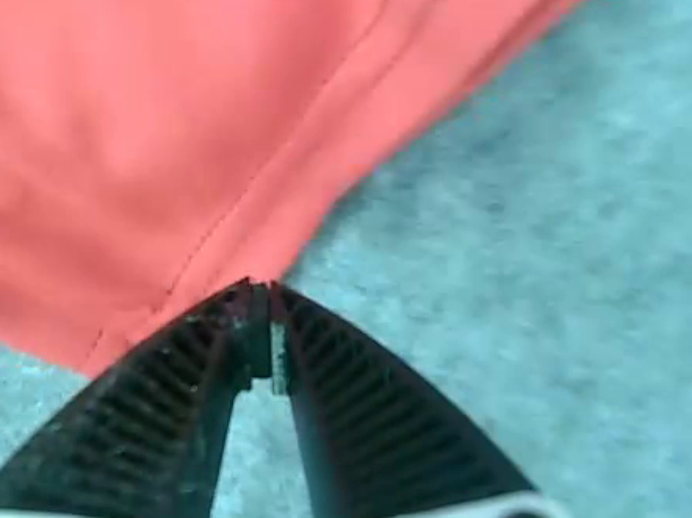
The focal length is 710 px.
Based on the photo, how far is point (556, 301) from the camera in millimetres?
163

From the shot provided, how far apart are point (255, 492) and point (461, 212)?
84mm

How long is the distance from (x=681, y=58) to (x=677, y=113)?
0.011 meters

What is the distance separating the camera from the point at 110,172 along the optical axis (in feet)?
0.446

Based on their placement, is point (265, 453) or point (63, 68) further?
point (265, 453)

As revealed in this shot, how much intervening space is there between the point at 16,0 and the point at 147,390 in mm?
78

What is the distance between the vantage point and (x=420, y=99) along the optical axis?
0.432 feet

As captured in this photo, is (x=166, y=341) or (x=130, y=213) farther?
(x=130, y=213)

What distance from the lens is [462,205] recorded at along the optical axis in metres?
0.152

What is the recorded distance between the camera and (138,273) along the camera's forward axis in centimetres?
14.6

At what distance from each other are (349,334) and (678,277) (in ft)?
0.285

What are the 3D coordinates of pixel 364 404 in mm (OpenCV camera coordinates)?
(2, 20, 101)

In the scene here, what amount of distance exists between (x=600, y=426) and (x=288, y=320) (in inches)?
3.73

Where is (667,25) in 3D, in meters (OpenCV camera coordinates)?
(0.063, -0.046, 0.140)

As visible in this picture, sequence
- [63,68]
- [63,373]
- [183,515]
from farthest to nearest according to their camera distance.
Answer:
1. [63,373]
2. [63,68]
3. [183,515]

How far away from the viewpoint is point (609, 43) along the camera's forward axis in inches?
5.54

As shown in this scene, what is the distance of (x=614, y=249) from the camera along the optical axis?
0.522 feet

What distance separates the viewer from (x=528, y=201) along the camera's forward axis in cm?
15.3

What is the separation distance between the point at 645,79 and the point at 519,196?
0.034 meters

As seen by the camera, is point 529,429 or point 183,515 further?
point 529,429

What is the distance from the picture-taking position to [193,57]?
0.425ft

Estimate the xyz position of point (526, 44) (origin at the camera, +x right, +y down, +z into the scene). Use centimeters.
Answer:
(3.5, -4.2, 13.7)

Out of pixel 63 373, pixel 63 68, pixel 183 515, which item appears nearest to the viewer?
pixel 183 515
